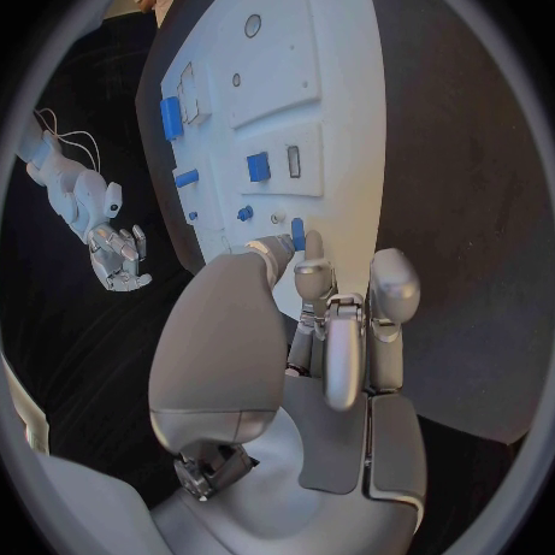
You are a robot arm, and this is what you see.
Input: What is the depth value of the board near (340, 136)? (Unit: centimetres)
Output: 10.9 cm
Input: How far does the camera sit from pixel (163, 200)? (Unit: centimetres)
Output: 44.9 cm
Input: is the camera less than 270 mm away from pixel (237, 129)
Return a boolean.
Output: true
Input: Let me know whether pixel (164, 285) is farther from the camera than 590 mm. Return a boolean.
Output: true
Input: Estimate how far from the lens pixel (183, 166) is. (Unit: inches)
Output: 9.7 in
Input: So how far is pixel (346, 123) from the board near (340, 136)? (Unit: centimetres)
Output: 1.0 cm
